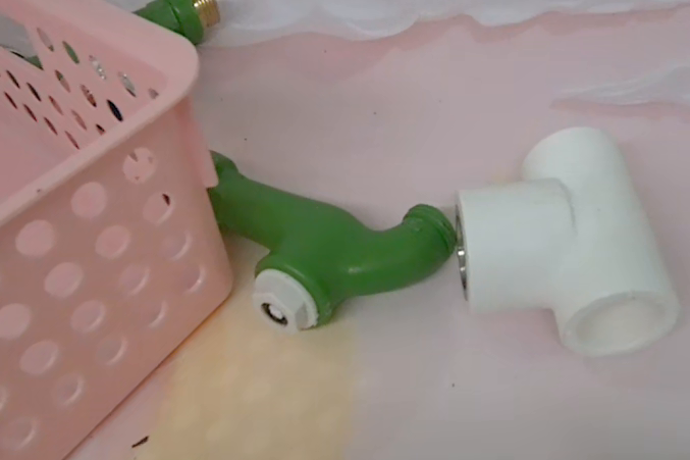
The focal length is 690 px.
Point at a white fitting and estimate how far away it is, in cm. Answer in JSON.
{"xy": [562, 252], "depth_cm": 20.0}
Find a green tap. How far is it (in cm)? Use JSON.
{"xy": [330, 260], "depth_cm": 22.0}
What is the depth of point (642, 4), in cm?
34.8
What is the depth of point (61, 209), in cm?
17.2
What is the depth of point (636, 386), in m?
0.207
